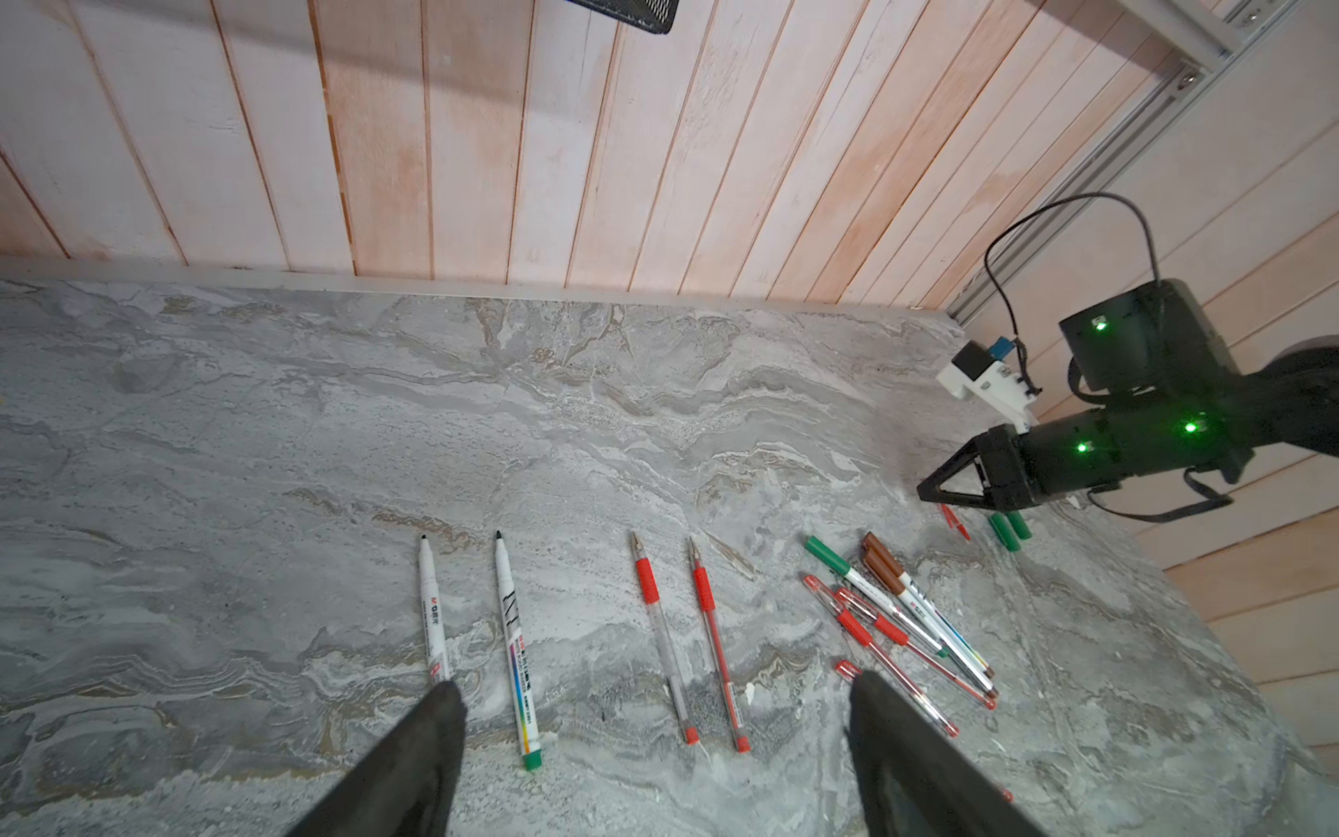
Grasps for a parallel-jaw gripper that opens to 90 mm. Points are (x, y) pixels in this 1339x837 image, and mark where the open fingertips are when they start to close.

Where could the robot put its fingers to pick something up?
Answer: [[485, 646], [538, 631]]

